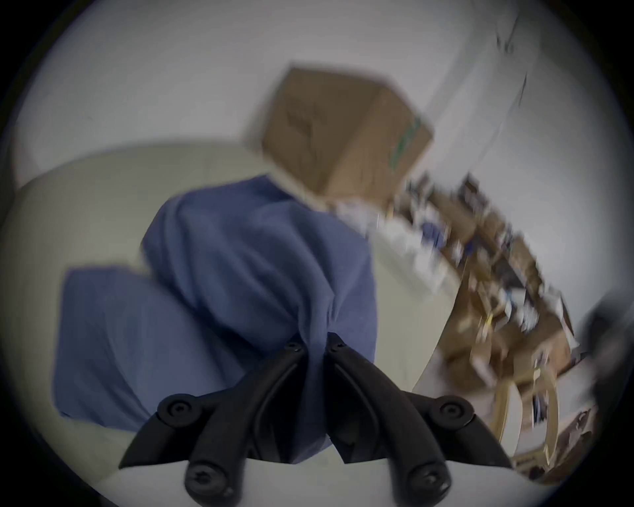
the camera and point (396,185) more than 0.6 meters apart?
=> Yes
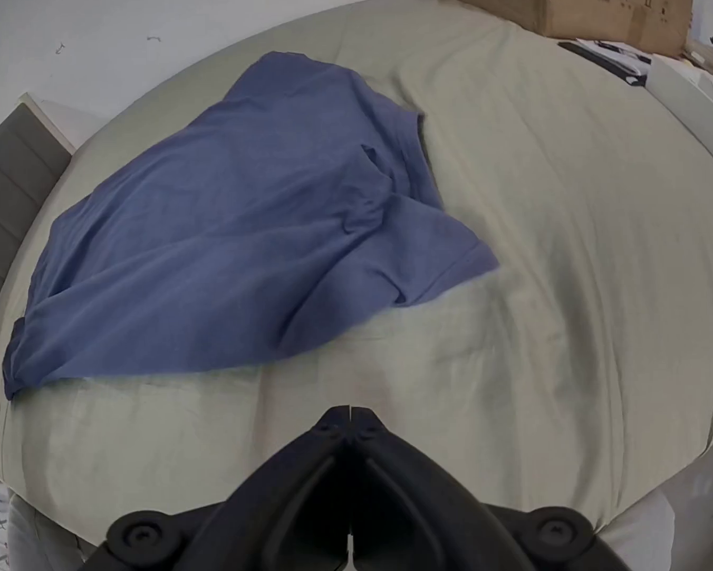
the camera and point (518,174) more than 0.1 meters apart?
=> Yes
